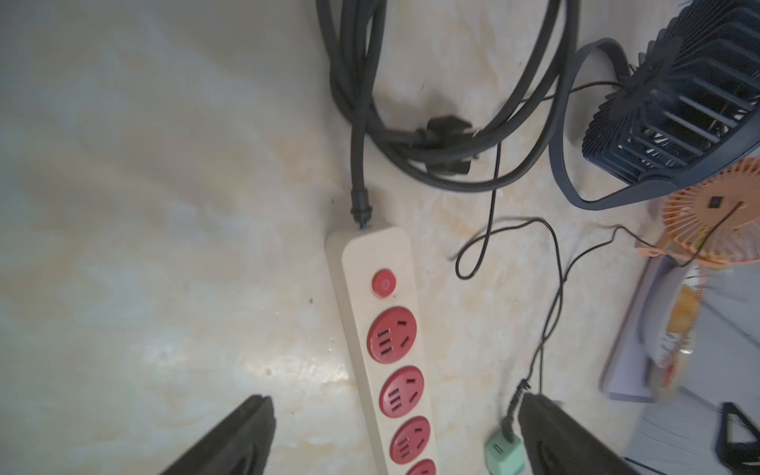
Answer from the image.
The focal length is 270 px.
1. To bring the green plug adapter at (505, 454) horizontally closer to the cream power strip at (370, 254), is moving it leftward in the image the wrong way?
No
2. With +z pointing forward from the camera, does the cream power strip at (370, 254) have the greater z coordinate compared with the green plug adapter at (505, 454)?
No
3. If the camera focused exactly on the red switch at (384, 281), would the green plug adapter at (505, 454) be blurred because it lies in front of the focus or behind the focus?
Behind the focus
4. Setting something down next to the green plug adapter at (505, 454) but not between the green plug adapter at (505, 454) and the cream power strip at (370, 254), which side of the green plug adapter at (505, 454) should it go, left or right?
Right
